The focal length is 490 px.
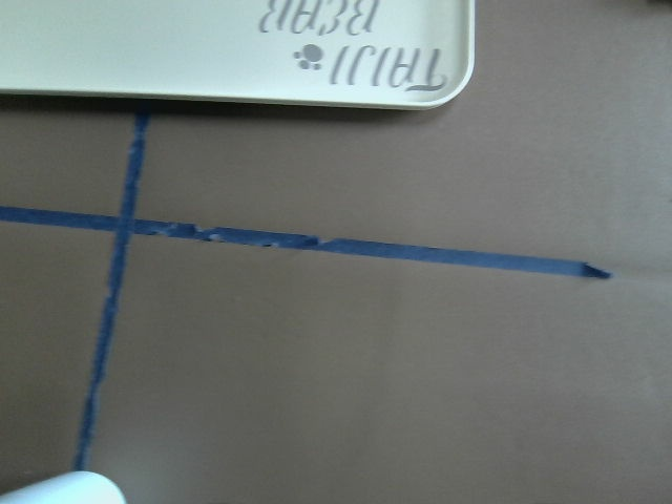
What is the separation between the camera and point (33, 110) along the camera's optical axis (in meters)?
0.330

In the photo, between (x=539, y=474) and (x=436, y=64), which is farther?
(x=436, y=64)

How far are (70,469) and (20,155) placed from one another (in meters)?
0.207

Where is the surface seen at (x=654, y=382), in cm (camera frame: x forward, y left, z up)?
(31.1, -20.4, -8.5)

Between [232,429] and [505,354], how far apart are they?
0.591 ft

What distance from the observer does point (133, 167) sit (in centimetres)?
32.5

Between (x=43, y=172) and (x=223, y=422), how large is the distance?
0.669ft

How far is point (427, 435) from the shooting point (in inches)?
12.04

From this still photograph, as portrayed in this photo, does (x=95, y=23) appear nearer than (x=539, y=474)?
No

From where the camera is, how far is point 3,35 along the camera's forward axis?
0.335 m

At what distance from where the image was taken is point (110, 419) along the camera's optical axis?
30.4cm

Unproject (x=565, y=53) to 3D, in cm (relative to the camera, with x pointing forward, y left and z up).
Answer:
(34.0, -16.0, 13.8)

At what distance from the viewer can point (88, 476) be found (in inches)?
11.30

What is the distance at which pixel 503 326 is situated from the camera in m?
0.315

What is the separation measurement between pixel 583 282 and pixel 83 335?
32.6cm

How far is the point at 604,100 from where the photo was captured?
335 millimetres

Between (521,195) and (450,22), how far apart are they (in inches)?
5.16

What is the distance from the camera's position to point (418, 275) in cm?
31.8

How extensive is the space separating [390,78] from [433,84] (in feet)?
0.098

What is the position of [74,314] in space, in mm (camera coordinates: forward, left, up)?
(312, 169, -41)
